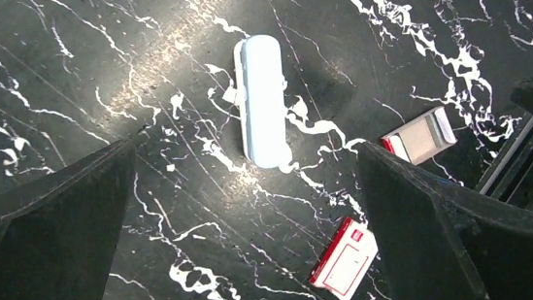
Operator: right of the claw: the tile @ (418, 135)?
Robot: Yes
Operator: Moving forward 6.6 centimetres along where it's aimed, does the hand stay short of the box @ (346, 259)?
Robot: No
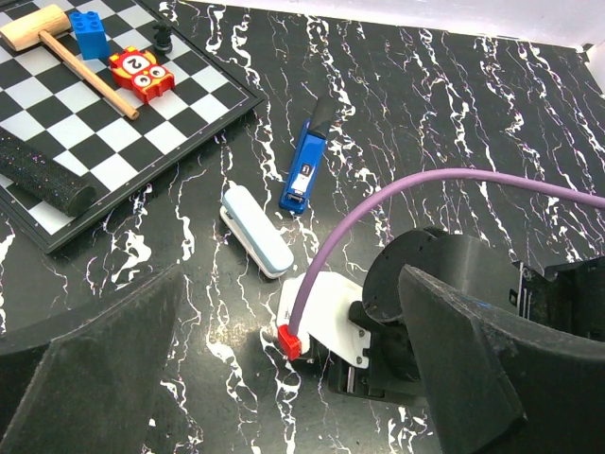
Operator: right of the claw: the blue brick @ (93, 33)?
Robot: No
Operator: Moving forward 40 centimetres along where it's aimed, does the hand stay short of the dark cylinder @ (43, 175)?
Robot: No
